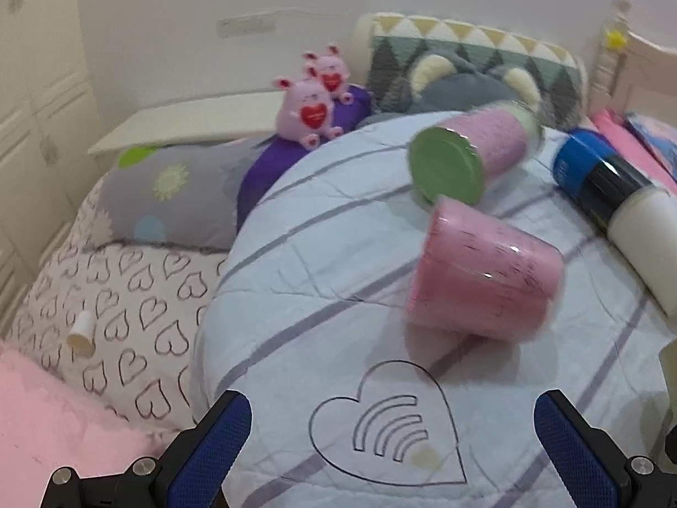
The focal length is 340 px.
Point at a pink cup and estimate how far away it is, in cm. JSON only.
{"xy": [488, 278], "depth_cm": 13.9}
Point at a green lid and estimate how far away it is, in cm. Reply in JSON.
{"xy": [445, 164], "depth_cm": 22.5}
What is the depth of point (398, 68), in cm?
82.6
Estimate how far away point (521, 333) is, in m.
0.155
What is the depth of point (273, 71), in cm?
104.3
